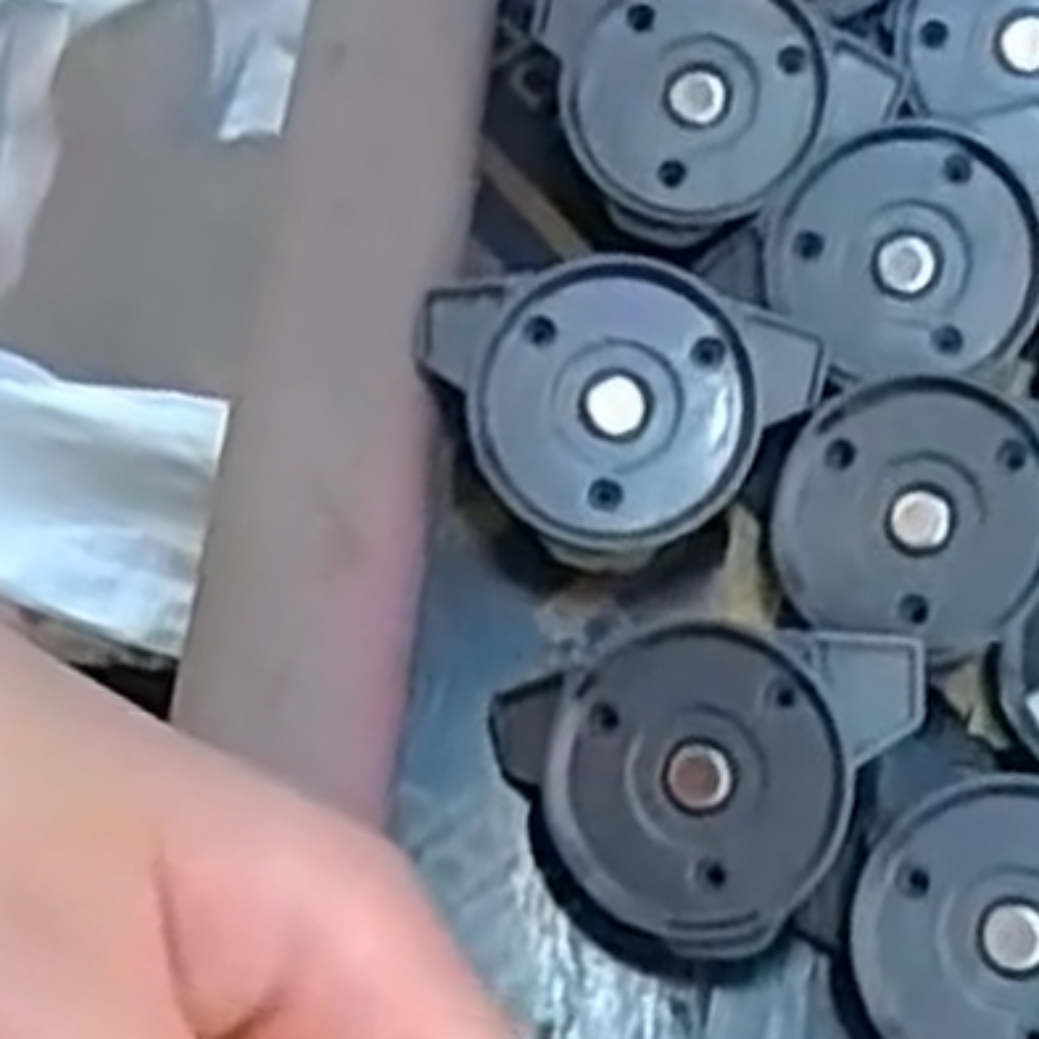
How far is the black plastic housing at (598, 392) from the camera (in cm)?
31.6
